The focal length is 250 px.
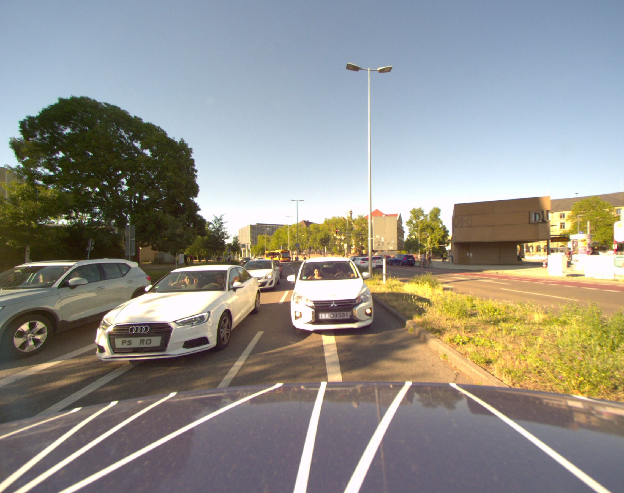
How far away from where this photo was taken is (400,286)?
11.8m

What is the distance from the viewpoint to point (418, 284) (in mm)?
10524

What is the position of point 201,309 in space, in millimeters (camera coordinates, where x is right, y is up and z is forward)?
(-1789, -1032, 4140)

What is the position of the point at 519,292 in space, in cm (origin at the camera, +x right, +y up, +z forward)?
(861, -190, 985)

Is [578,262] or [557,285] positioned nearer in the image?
[557,285]

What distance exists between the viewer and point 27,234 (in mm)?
10393

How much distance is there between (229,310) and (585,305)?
10.4m

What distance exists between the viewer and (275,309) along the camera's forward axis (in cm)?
794

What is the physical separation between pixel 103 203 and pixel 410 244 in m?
45.4

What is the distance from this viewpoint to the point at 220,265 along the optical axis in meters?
34.1

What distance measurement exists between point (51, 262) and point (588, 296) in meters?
44.5

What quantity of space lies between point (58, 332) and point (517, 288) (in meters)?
15.4

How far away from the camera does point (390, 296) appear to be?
8.71 meters

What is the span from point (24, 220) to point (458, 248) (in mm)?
38002

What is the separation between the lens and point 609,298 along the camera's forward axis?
26.8ft

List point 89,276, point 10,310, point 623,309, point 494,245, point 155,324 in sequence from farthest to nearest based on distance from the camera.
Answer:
point 494,245 > point 623,309 > point 89,276 > point 10,310 > point 155,324

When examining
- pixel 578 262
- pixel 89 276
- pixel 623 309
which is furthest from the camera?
pixel 578 262

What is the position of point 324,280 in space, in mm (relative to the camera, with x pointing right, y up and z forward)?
(414, -1015, 7446)

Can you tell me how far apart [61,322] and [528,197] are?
120ft

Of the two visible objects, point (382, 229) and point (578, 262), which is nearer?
point (382, 229)

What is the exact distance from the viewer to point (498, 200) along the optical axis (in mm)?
27849

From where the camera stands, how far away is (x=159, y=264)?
4040cm

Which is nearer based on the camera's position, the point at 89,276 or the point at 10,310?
the point at 10,310
